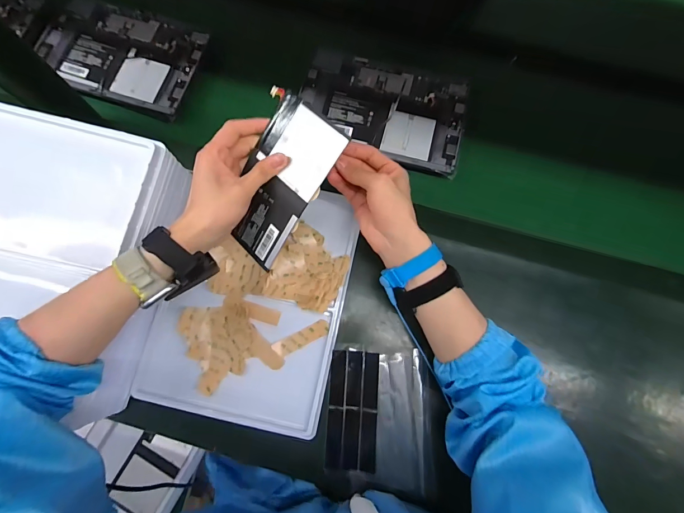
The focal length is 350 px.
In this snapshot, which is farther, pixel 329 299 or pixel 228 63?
pixel 228 63

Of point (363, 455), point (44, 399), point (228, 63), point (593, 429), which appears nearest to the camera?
point (44, 399)

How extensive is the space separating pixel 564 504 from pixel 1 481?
0.432 meters

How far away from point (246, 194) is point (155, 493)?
1.969 feet

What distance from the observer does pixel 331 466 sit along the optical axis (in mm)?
447

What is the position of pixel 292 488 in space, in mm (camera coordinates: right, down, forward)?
(-66, 309, 474)

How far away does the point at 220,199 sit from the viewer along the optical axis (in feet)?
1.128

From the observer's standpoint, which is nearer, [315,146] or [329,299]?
[315,146]

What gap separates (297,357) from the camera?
1.518 ft

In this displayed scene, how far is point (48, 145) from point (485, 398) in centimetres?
64.8

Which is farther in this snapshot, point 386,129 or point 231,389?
point 386,129

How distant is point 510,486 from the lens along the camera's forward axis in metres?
0.314

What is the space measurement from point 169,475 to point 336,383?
39.9 centimetres

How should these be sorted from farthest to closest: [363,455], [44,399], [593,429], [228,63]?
[228,63] → [593,429] → [363,455] → [44,399]

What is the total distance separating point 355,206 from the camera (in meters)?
0.425

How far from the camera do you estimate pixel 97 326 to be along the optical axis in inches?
13.13

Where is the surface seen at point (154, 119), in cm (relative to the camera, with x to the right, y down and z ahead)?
(-28.7, -21.0, 52.3)

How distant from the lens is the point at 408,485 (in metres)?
0.427

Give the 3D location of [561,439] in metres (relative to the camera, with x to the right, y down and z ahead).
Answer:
(0.209, 0.174, 0.336)

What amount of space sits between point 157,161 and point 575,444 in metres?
0.528

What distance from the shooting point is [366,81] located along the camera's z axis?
0.538 m

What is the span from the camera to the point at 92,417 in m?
0.400

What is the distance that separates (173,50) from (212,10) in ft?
0.509
